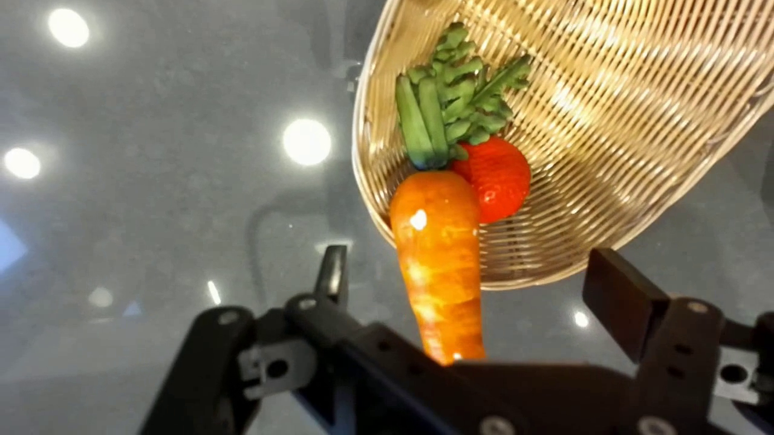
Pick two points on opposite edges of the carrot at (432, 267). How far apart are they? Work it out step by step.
Real span: about 3.6 cm
Edges: (400, 269), (479, 266)
Span in the image = sqrt((479 - 400)^2 + (269 - 266)^2) = 79 px
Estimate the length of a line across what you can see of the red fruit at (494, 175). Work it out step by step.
Real span: about 3.9 cm
Edges: (479, 145), (514, 212)
Span in the image = sqrt((514 - 479)^2 + (212 - 145)^2) = 76 px
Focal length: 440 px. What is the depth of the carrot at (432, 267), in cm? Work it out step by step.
Distance = focal length * real span / span in the image = 440 * 3.6 / 79 = 20.1 cm
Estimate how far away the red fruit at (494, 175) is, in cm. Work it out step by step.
Distance = focal length * real span / span in the image = 440 * 3.9 / 76 = 22.6 cm
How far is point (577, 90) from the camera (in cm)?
23.6
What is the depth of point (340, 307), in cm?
11.7
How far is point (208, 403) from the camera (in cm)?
8.1
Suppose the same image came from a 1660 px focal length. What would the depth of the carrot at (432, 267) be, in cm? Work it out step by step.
Distance = focal length * real span / span in the image = 1660 * 3.6 / 79 = 75.6 cm
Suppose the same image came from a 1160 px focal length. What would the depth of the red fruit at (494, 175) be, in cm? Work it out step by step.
Distance = focal length * real span / span in the image = 1160 * 3.9 / 76 = 59.5 cm
